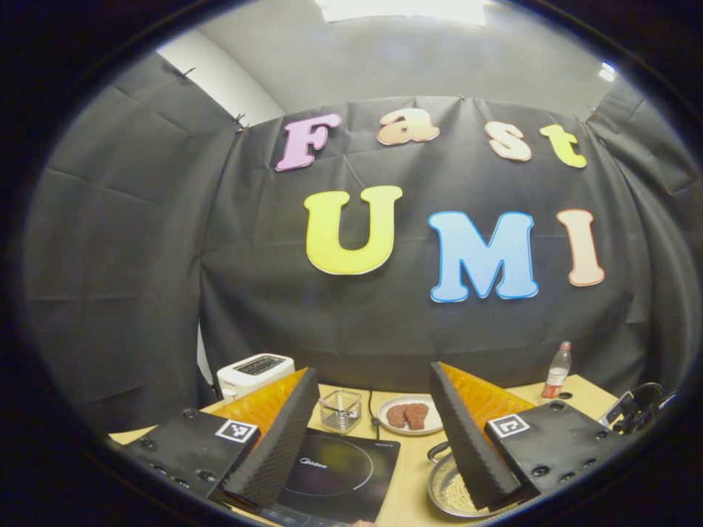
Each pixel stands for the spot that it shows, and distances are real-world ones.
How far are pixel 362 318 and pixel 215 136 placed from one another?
1305 millimetres

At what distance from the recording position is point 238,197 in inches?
38.59

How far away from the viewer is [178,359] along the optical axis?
66.6 cm

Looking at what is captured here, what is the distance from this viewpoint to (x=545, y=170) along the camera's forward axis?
25.39 inches

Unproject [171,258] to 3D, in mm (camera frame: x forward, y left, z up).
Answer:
(740, 726, 29)

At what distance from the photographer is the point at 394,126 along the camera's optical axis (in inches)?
33.71

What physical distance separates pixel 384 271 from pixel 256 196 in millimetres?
672

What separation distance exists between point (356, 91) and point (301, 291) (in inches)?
104.62

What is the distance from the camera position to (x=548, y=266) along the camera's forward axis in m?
0.601

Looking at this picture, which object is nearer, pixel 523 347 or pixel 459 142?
pixel 523 347

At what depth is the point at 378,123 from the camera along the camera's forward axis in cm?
87.9

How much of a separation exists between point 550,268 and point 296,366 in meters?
1.008

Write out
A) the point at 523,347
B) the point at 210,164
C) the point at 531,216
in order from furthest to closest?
1. the point at 210,164
2. the point at 531,216
3. the point at 523,347

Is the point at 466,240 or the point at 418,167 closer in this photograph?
the point at 466,240

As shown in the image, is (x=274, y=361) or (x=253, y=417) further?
(x=274, y=361)

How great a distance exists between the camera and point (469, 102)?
775 mm

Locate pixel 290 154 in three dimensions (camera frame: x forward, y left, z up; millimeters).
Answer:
(963, 293, 580)

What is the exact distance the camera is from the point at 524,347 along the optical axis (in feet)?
1.905

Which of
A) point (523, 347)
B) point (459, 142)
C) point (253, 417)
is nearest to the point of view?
point (253, 417)

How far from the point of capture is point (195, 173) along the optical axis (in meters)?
0.859

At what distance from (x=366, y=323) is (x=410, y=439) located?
0.442m

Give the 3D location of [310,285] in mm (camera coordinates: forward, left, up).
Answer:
(807, 145, -88)

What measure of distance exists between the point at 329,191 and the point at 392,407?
2.842ft
